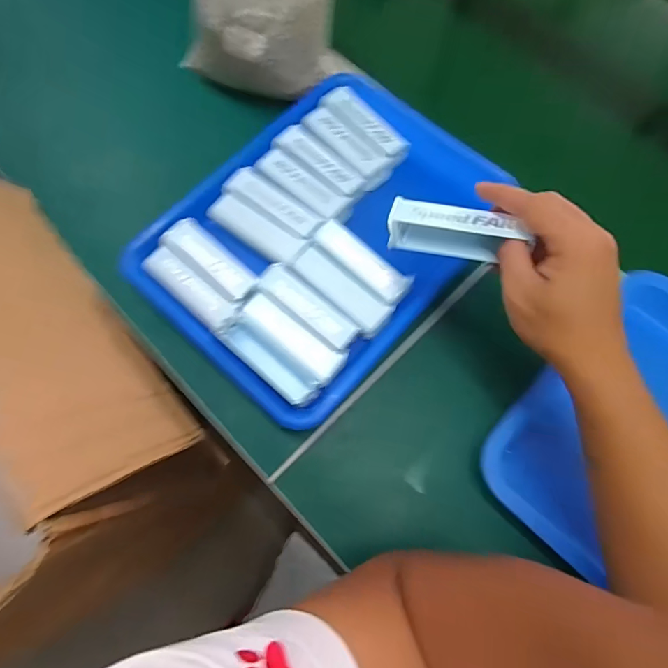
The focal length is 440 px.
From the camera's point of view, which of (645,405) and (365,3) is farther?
(365,3)

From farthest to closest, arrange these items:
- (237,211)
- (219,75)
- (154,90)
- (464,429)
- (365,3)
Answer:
(365,3)
(154,90)
(219,75)
(237,211)
(464,429)

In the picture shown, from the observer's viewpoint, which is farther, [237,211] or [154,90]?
[154,90]

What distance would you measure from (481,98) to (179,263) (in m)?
0.685

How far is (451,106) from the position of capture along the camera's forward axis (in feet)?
2.715

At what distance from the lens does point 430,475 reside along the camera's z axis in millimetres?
379

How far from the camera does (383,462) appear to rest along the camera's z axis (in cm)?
38.5

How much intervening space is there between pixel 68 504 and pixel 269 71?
45.4cm

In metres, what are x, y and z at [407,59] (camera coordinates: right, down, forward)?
(0.134, -0.504, 0.801)

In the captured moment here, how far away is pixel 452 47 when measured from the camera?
788 mm

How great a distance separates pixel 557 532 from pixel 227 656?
25.0cm

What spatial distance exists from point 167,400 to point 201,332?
72 millimetres

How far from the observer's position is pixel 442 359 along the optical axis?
0.407m

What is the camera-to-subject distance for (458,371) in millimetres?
402

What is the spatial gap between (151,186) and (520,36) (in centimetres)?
67.0

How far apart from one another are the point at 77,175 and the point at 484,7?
714mm

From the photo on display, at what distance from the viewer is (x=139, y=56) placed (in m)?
0.612

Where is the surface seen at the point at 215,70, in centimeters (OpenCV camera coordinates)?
(-13.3, -29.7, 49.1)

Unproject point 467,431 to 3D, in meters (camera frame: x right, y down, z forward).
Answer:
(0.117, 0.085, 0.381)

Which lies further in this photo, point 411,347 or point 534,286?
point 411,347

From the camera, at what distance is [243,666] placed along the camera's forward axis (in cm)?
20.5

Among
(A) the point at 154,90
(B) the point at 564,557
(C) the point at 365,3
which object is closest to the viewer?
(B) the point at 564,557

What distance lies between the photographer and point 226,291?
40.2 cm
